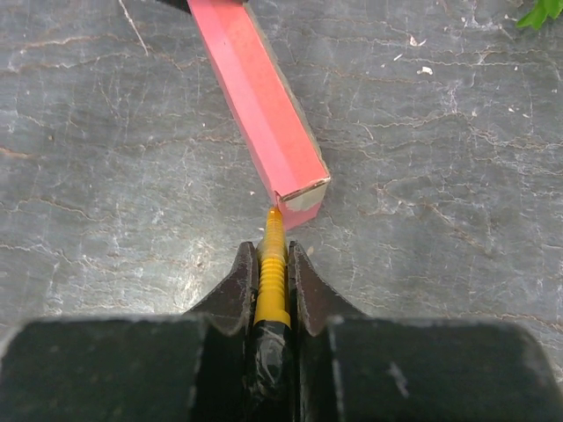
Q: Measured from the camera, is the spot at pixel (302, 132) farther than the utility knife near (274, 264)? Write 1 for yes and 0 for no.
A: 1
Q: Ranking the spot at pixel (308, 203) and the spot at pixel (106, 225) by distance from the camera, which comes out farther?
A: The spot at pixel (106, 225)
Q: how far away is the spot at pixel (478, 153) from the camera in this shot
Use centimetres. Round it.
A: 23 centimetres
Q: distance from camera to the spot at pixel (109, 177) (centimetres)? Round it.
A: 25 centimetres
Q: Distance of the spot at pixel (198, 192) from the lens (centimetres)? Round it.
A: 24 centimetres
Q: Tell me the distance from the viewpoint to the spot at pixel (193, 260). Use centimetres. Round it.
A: 23 centimetres
